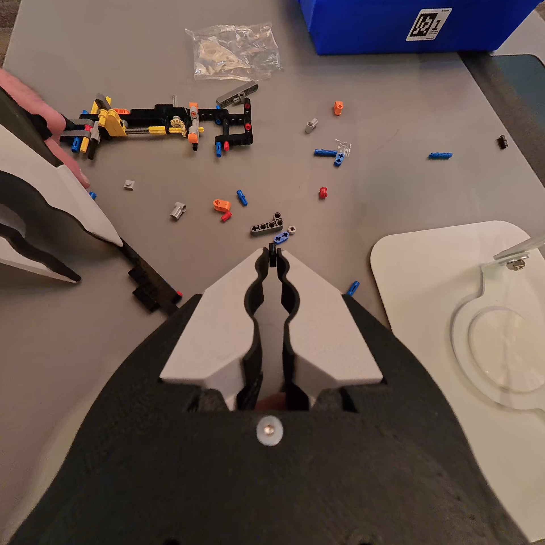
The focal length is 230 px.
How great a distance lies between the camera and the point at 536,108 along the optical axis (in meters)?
0.29

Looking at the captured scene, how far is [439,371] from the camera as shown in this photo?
180 mm

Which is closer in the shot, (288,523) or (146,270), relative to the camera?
(288,523)

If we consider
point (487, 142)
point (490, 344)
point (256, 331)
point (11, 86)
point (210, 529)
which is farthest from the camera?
point (487, 142)

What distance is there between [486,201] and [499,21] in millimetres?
254

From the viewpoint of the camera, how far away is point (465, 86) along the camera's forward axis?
0.982 ft

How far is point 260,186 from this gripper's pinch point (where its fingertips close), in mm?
107

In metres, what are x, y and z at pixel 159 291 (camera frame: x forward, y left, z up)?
(0.184, 0.091, -0.015)

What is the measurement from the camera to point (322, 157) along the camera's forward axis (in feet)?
0.81

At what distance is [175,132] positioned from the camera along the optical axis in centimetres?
23.8

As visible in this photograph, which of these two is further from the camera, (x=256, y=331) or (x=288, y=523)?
(x=256, y=331)

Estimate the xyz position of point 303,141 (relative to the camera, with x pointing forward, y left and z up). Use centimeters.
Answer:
(25.3, -3.4, 14.5)

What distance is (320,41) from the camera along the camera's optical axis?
283mm

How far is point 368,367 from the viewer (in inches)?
2.63

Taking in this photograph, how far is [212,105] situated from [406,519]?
335mm

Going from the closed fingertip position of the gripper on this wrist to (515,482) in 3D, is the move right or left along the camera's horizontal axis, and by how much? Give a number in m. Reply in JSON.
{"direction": "right", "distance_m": 0.168}

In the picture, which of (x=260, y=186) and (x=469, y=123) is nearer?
(x=260, y=186)

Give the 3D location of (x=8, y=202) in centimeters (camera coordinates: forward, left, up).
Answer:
(20.7, 23.9, 6.3)

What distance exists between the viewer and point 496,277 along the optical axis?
20.3cm

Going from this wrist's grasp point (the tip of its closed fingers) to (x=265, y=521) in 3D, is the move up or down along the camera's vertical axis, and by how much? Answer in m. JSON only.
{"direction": "down", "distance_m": 0.056}

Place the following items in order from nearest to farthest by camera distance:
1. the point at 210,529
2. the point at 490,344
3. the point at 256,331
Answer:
the point at 210,529, the point at 256,331, the point at 490,344

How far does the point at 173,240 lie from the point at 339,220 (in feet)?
0.52

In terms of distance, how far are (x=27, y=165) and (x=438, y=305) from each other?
31.2 centimetres

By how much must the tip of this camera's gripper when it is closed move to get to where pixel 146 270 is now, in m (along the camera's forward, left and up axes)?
(0.035, 0.104, -0.014)

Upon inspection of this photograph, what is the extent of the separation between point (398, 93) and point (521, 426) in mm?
360

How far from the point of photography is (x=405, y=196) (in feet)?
0.78

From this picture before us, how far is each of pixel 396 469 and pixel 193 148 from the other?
0.878 ft
